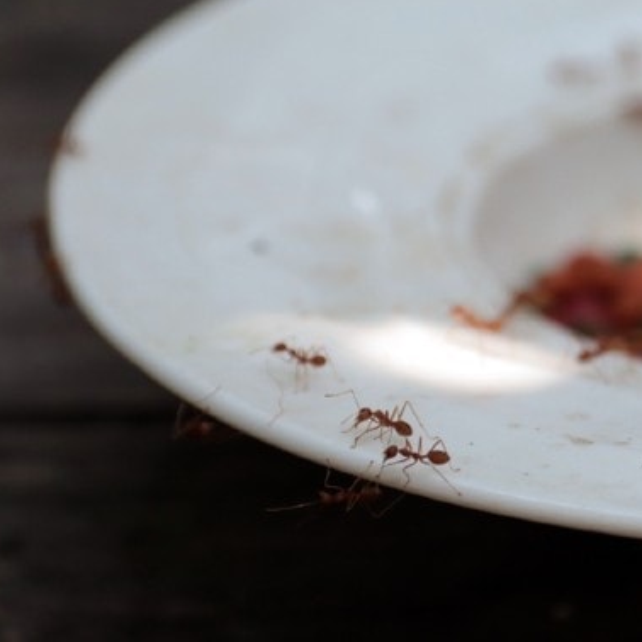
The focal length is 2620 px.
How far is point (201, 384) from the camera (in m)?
0.279
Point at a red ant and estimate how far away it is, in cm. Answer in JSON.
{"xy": [342, 496], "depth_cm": 28.4}
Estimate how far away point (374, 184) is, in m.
0.330
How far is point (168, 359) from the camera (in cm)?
28.3
